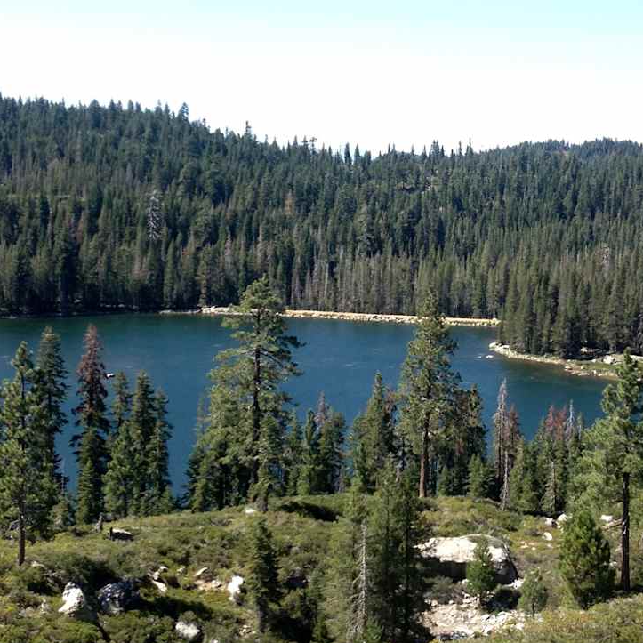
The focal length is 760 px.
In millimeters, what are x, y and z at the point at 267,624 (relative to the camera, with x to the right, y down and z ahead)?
(-2106, 11905, 30765)

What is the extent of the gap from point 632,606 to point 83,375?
53.6 meters

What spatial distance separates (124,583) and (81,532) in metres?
10.7

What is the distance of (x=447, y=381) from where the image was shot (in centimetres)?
4383

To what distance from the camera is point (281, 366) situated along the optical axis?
1596 inches

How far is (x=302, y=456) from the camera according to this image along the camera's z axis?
64883 millimetres

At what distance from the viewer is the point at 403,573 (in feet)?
94.6

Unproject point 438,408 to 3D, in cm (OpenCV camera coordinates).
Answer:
(651, 486, 4251)

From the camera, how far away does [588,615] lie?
75.2 feet

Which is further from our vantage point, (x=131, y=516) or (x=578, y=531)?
(x=131, y=516)

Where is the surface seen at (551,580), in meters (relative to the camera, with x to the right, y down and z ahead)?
(10.26, 11.50, 34.35)

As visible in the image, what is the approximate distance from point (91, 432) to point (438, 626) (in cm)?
4185

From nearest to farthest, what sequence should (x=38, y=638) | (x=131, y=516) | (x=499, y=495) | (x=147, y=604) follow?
(x=38, y=638), (x=147, y=604), (x=131, y=516), (x=499, y=495)

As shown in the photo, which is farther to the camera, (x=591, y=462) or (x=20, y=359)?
(x=20, y=359)

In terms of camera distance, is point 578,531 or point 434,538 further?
point 434,538

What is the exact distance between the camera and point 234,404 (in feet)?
131

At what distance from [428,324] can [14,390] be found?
21.4m

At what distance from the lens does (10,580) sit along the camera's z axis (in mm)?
29119

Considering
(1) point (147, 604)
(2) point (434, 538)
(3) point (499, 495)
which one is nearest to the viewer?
(1) point (147, 604)

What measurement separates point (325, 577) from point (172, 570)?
22.3 feet

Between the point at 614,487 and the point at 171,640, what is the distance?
1918 cm

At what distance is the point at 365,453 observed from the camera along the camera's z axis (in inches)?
2642

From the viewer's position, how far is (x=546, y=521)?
43553 mm
